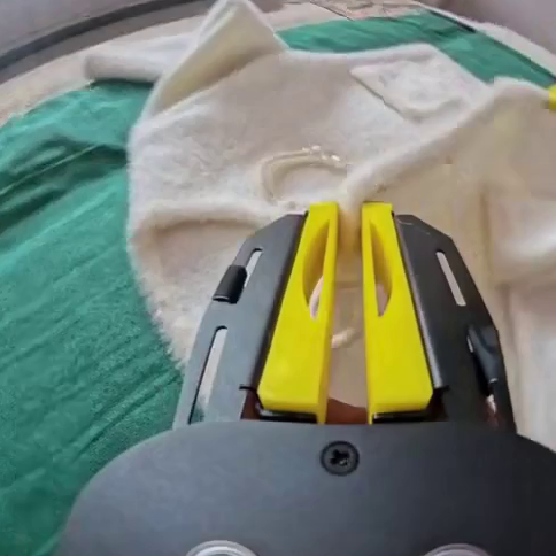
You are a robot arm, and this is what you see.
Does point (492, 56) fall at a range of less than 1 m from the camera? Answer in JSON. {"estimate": true}
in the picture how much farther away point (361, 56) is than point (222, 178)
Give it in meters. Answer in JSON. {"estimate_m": 0.145}
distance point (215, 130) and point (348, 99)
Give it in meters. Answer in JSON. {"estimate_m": 0.201}
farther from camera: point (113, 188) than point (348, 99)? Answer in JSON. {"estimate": false}
